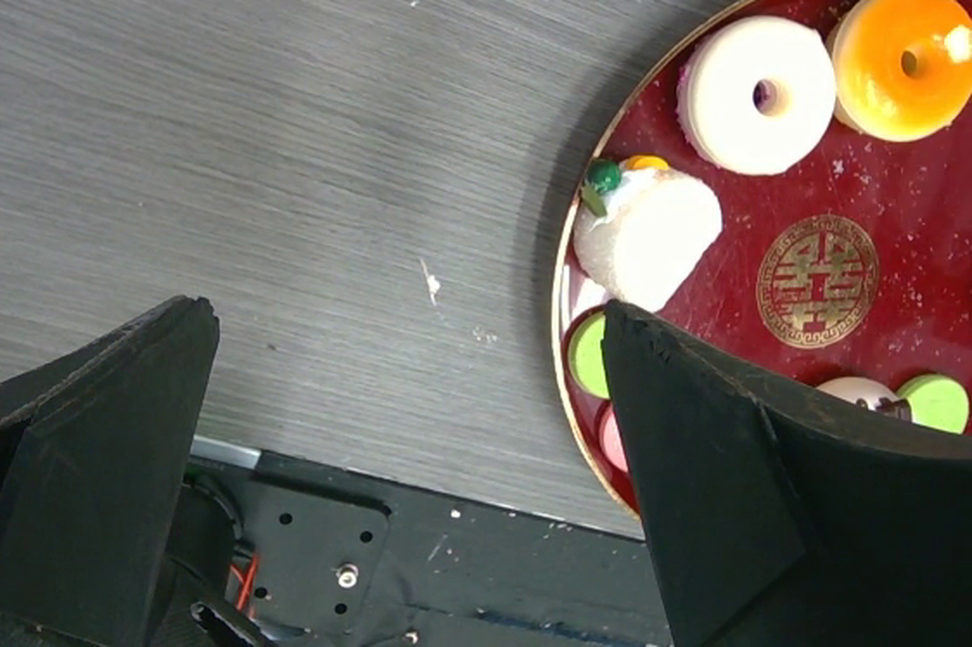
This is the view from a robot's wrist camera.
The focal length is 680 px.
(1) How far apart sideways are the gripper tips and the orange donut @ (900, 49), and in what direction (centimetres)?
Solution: right by 21.9 centimeters
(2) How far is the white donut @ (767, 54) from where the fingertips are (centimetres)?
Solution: about 22.8 centimeters
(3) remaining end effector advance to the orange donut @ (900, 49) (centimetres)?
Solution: about 17.2 centimeters
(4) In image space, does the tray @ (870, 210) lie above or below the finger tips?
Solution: above
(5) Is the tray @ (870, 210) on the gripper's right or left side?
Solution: right
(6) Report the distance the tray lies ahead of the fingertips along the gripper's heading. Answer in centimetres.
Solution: about 14.5 centimeters
